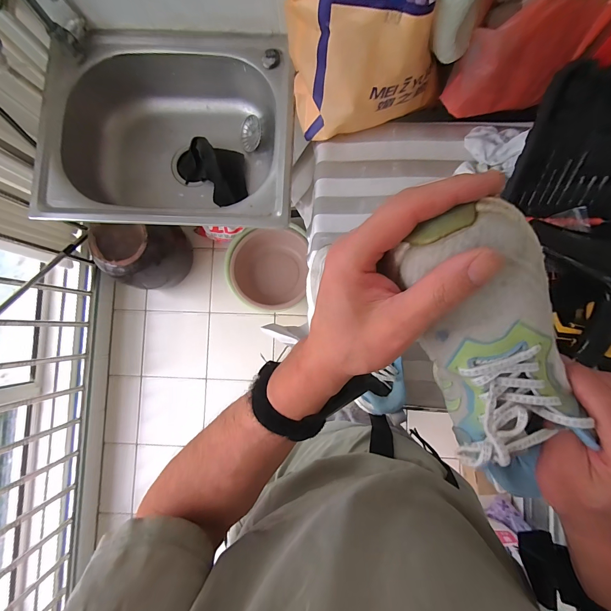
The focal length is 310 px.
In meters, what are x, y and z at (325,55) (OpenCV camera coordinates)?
(0.029, -0.369, 0.456)

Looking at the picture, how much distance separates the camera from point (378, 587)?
0.212m

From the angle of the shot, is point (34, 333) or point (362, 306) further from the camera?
point (34, 333)

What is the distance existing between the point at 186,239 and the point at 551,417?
1388mm

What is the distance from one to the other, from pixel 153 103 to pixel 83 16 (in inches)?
6.66

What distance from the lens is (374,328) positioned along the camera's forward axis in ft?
0.629

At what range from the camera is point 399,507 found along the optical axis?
29.4cm

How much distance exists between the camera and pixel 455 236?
171 mm

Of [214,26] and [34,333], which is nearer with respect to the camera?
[214,26]

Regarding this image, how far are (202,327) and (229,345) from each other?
0.401 meters

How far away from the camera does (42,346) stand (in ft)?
3.888

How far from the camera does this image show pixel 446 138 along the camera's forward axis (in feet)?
1.915

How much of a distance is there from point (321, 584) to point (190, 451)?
0.145 m

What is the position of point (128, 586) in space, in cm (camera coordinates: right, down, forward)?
(-11.4, 18.0, 19.9)

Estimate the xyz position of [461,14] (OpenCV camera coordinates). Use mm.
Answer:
(212, -395, 419)

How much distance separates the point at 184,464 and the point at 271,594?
0.119 metres

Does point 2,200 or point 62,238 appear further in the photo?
point 62,238

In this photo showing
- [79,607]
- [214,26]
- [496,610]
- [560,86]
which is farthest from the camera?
[214,26]

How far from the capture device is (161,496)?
0.885 ft

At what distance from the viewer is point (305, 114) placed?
59.0 cm

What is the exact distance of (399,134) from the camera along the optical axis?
0.592 metres

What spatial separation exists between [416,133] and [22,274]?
4.634 ft

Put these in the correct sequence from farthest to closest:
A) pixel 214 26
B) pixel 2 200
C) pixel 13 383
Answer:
pixel 13 383 > pixel 2 200 > pixel 214 26
